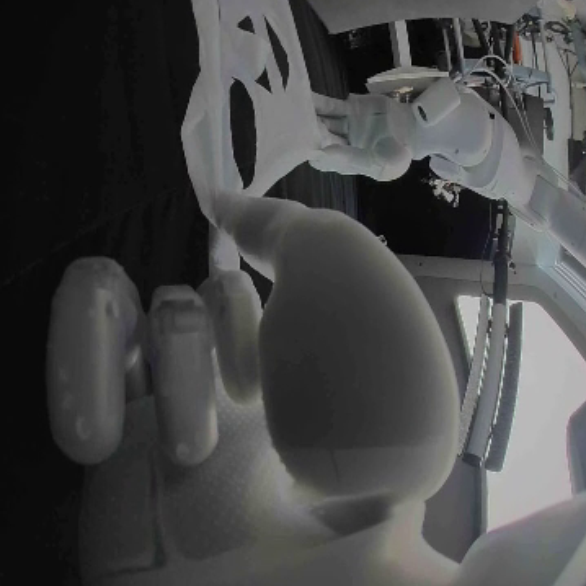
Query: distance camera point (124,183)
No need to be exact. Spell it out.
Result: thirteen inches
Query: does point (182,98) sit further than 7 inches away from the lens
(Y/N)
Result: Y
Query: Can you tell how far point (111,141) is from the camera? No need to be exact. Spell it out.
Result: eleven inches
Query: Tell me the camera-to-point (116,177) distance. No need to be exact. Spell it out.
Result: twelve inches
